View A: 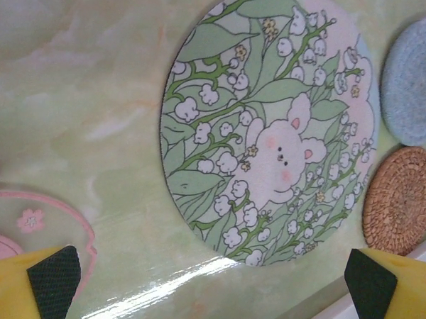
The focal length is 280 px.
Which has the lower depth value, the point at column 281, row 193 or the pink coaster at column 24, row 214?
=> the pink coaster at column 24, row 214
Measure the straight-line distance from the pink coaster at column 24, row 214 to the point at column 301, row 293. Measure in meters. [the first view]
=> approx. 0.196m
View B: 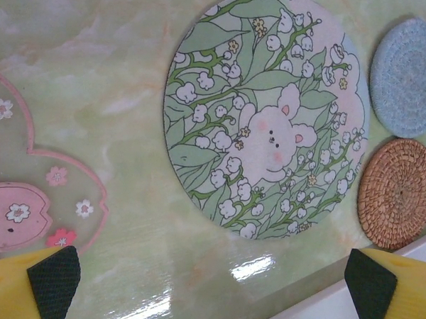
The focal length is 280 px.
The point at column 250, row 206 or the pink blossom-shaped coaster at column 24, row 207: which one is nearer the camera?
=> the pink blossom-shaped coaster at column 24, row 207
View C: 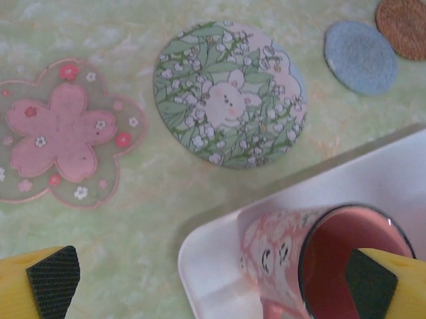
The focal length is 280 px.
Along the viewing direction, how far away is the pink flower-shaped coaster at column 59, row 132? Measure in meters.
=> approx. 0.265m
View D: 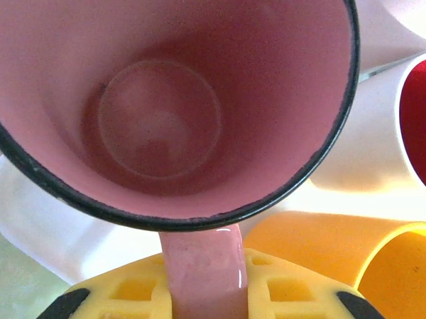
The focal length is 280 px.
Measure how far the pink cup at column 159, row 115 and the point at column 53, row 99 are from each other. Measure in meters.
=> approx. 0.061m
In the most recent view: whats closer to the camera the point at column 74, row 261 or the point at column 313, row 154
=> the point at column 313, row 154
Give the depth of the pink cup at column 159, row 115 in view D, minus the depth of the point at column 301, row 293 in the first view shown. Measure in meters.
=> -0.076m
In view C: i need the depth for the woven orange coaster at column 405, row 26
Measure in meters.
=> approx. 0.400m
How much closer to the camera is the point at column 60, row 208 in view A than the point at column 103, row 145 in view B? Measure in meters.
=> 0.033m
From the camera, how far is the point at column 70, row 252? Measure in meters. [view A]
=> approx. 0.089m
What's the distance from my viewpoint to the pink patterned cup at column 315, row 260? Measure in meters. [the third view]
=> approx. 0.278m
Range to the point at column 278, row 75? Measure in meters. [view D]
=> approx. 0.093m
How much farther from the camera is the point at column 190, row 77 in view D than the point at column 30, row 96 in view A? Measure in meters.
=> 0.024m
